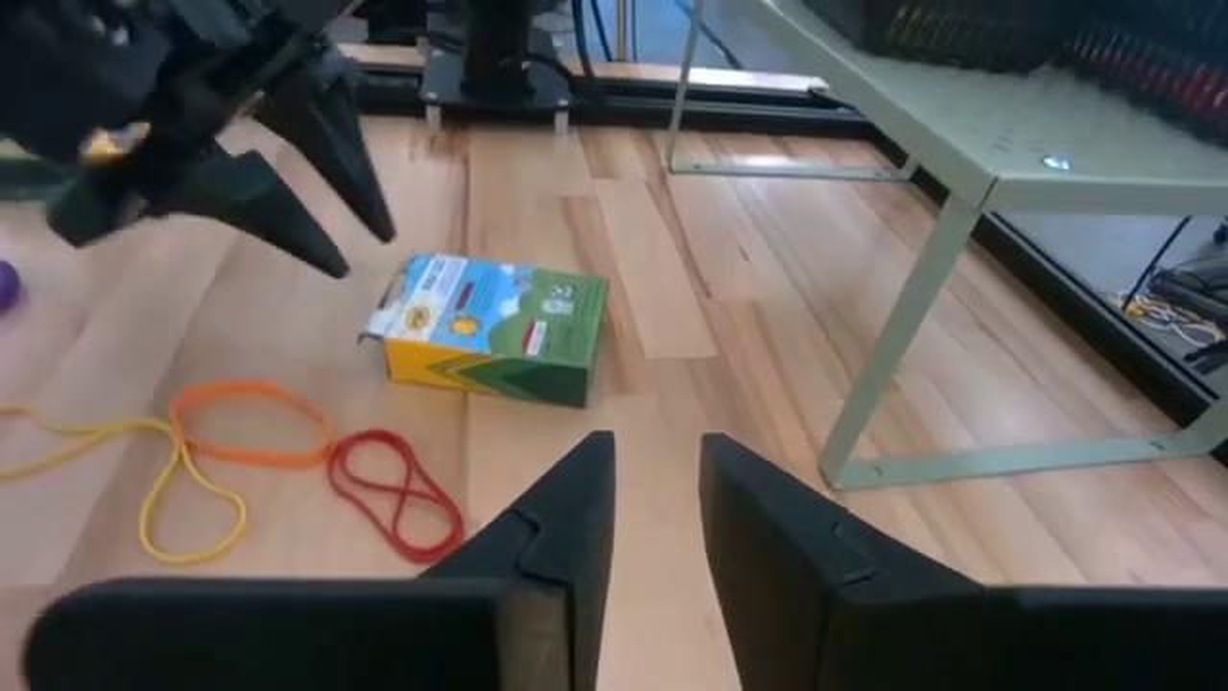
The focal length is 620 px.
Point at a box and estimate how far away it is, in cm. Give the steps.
Pixel: (484, 327)
Endpoints: (376, 311), (595, 342)
Apparent span = √((595 − 376)² + (342 − 311)²) = 221 px
Physical span ≈ 10.5 cm
Distance = focal length × physical span / apparent span = 620 × 10.5 / 221 = 29.5 cm
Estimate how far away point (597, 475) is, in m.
0.09
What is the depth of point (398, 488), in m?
0.26
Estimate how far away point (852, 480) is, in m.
0.28
